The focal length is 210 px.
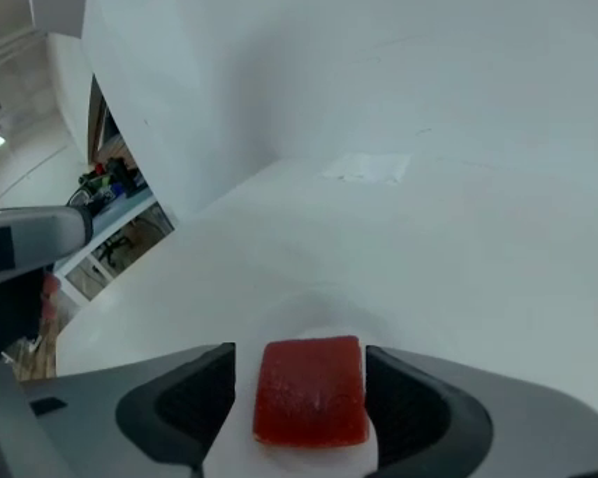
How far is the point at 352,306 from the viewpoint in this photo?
0.170m

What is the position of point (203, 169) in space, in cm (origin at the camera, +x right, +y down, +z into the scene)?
(-29.7, -21.5, 60.7)

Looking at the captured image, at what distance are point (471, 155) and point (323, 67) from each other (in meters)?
0.294

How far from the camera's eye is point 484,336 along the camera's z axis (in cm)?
11.6

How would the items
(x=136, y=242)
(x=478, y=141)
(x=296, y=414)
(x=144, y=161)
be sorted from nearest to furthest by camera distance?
(x=296, y=414) → (x=478, y=141) → (x=144, y=161) → (x=136, y=242)

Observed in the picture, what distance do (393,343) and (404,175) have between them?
252 mm

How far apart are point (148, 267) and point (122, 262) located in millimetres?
2137

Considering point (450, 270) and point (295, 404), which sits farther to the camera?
point (450, 270)

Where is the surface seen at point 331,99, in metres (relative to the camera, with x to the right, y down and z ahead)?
(0.061, -0.261, 0.352)

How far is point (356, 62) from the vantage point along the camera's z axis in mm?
282

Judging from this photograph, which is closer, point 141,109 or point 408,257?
point 408,257

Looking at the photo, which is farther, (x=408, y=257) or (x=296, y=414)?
(x=408, y=257)

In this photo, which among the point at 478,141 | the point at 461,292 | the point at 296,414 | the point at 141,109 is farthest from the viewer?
the point at 141,109

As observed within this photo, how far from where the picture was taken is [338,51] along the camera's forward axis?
0.283 m

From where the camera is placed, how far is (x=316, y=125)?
40.8 centimetres

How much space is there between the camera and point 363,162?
359 millimetres

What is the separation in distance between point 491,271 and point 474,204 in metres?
0.105

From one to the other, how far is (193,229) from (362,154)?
34.3cm

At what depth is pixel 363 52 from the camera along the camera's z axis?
0.867 ft

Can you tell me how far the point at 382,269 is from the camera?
19.0cm

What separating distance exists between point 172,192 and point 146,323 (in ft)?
1.605

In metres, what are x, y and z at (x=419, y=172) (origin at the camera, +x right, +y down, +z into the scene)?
(0.185, -0.103, 0.290)

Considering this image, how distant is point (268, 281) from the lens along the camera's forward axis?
0.215 metres
